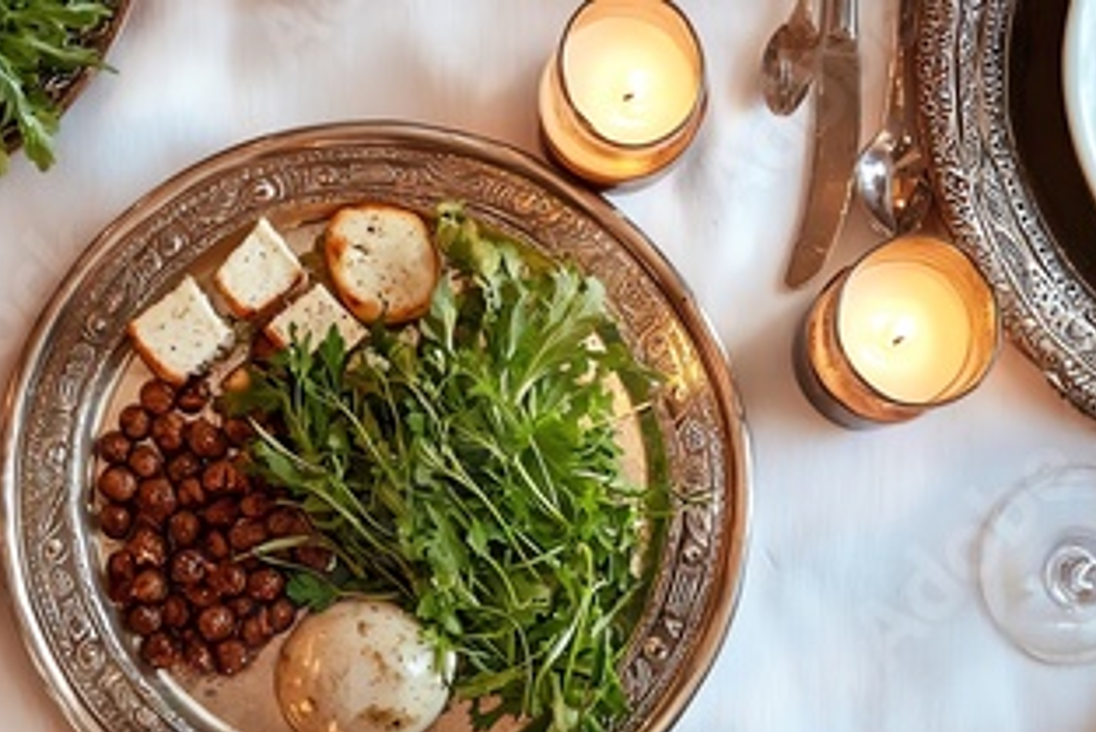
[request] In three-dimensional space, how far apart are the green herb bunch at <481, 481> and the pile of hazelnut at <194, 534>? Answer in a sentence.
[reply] Measured in 3D, the distance from the green herb bunch at <481, 481> to the pile of hazelnut at <194, 534> is 0.11 metres.
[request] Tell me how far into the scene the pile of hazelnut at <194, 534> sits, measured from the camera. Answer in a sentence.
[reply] Seen from the camera, the pile of hazelnut at <194, 534> lies at a depth of 0.96 metres.
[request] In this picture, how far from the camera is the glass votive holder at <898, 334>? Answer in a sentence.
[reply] Measured from the camera, the glass votive holder at <898, 334> is 0.96 metres away.
